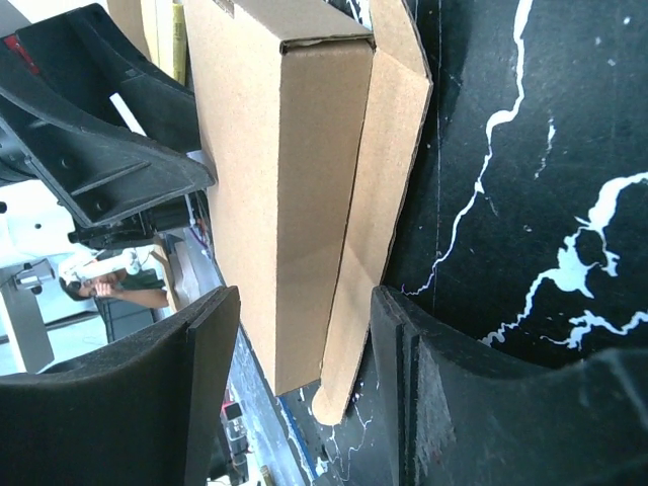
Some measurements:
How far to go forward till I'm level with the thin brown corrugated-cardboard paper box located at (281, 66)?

26 mm

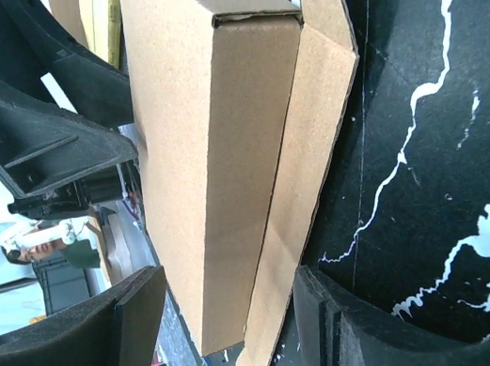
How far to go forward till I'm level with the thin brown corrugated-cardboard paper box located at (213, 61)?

26 mm

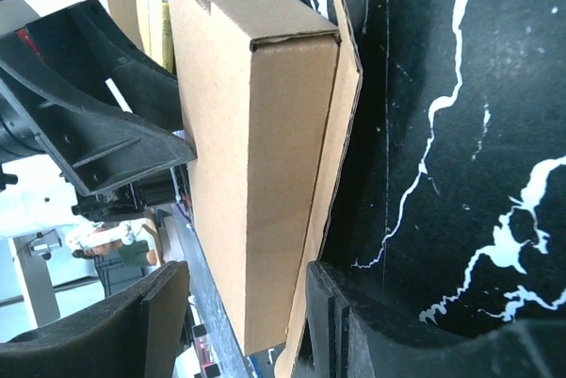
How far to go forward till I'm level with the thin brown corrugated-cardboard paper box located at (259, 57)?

24 mm

